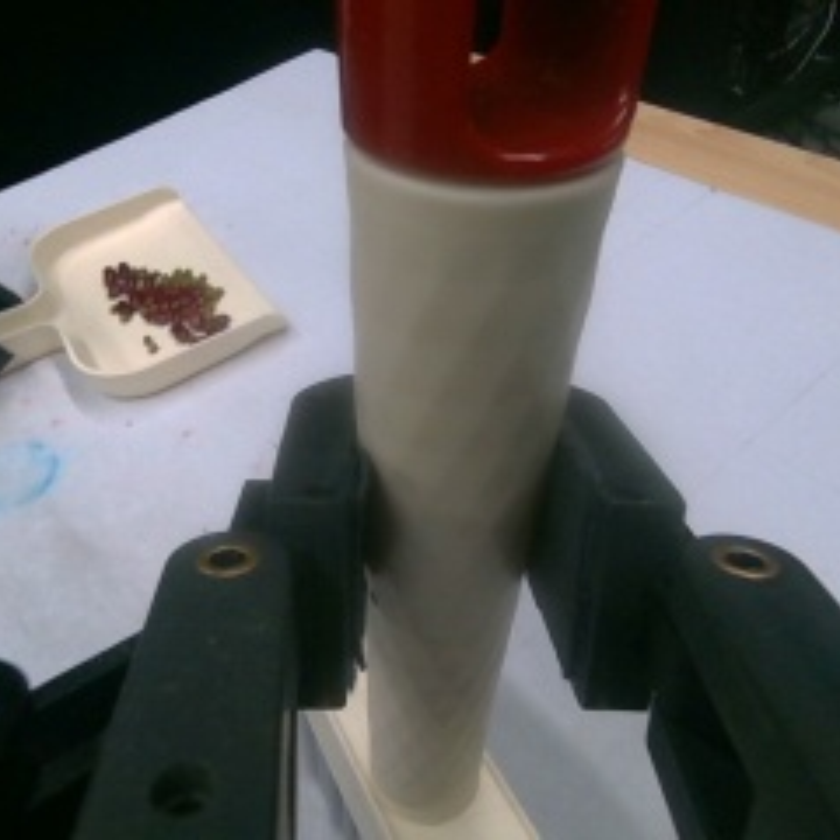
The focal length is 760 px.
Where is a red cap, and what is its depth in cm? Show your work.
Position in the image: (519, 113)
Endpoints: (344, 91), (635, 91)
Span in the image = 635 - 344 = 291 px
Physical span ≈ 2.5 cm
Distance from the camera = focal length × physical span / span in the image = 760 × 2.5 / 291 = 6.5 cm
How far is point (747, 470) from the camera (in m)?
0.290
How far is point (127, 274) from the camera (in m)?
0.445
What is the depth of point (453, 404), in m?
0.078
